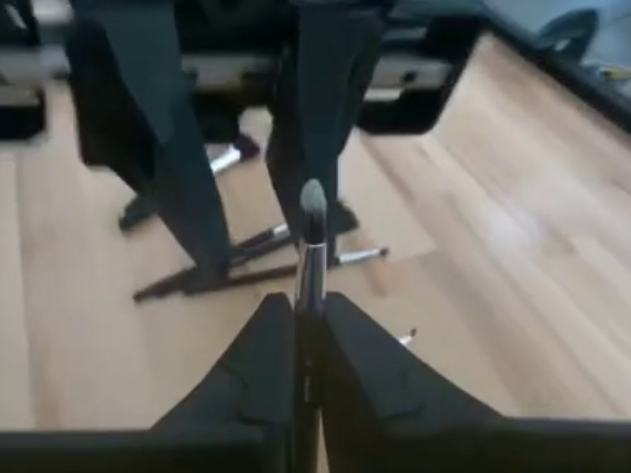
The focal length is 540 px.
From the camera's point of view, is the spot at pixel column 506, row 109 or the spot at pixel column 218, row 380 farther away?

the spot at pixel column 506, row 109

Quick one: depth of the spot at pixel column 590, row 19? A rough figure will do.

around 62 cm

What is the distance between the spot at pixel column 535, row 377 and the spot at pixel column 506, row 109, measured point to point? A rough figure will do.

around 29 cm

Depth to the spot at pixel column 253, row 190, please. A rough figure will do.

around 40 cm

